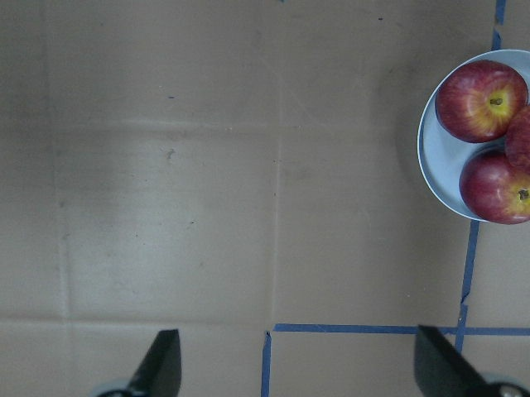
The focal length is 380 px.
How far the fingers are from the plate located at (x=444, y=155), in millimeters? The gap from the gripper tips to the plate located at (x=444, y=155) is around 342 mm.
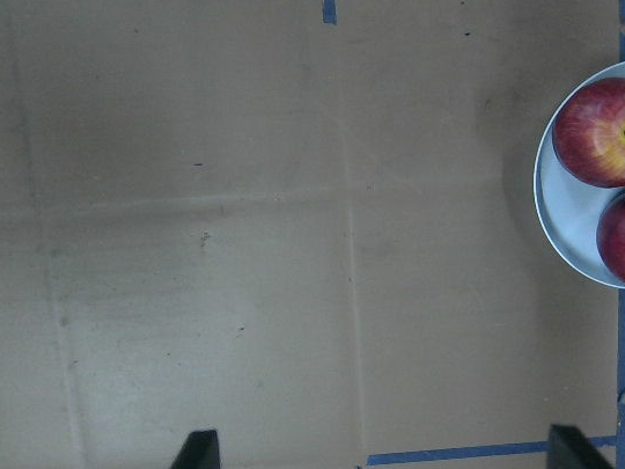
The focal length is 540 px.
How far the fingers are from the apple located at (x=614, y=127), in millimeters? The gap from the gripper tips to the apple located at (x=614, y=127) is around 308 mm.
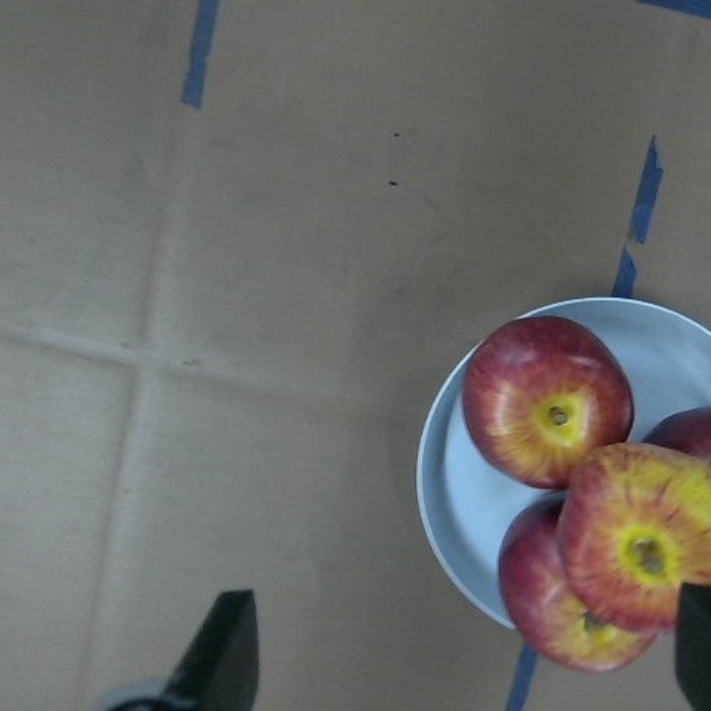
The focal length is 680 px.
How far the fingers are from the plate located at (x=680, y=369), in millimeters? The gap from the gripper tips to the plate located at (x=680, y=369) is around 237 mm.
